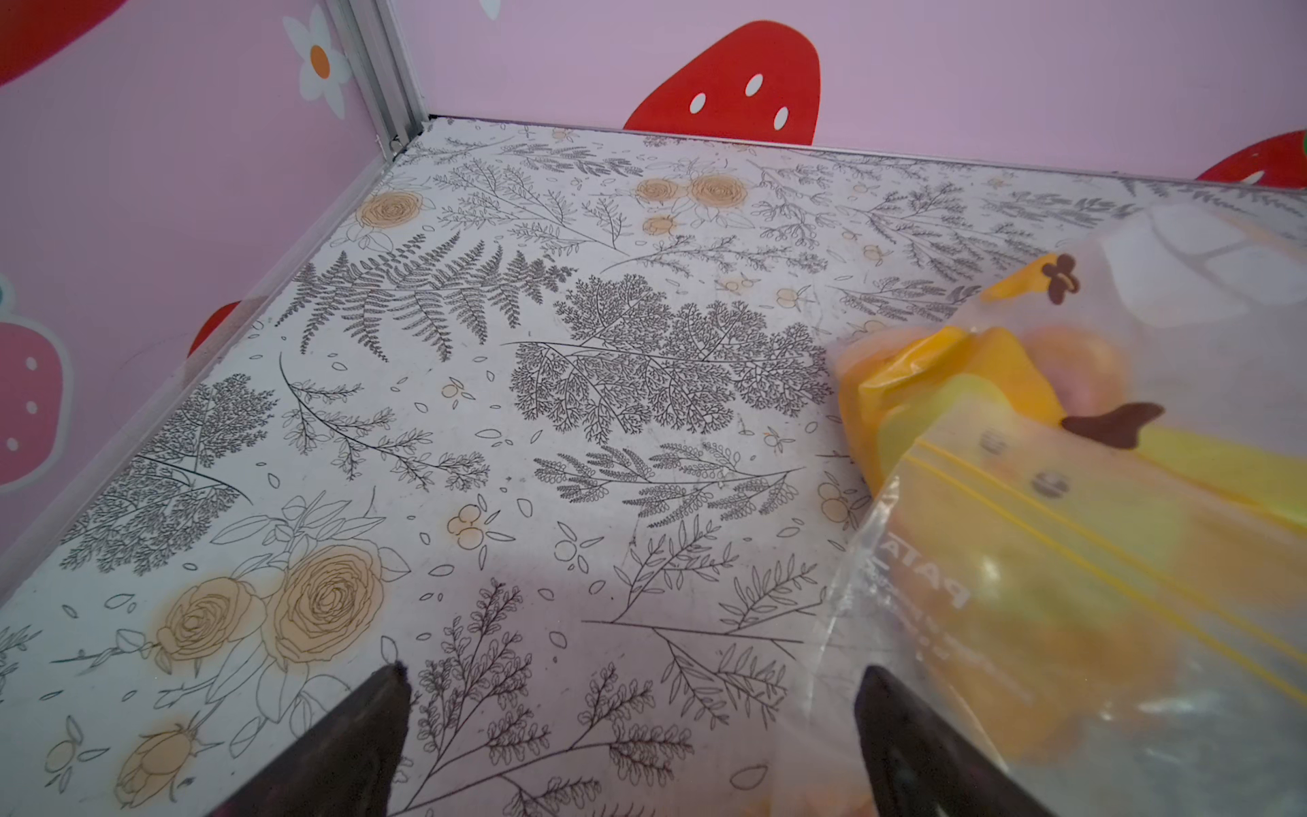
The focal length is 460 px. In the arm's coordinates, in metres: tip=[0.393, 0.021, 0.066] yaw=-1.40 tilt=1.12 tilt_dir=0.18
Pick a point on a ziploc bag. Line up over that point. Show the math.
Ziploc bag: pixel (1077, 602)
Where the gripper would land: (641, 719)
Error right in the image ≈ 0.115 m
Error up in the image ≈ 0.020 m
Image right, in the arm's axes = (cos(yaw), sin(yaw)) = (cos(-1.40), sin(-1.40)) = (0.170, -0.985)
Image up, in the arm's axes = (-sin(yaw), cos(yaw)) = (0.985, 0.170)
Move = error right × image right + error up × image up = 0.115 × (0.170, -0.985) + 0.020 × (0.985, 0.170) = (0.039, -0.110) m
Goal = tip + move = (0.393, 0.021) + (0.039, -0.110) = (0.432, -0.089) m
Distance to move = √(0.039² + (-0.110)²) = 0.117 m
Lined up to begin with (within 0.02 m)? 0.117 ≥ 0.02, so no
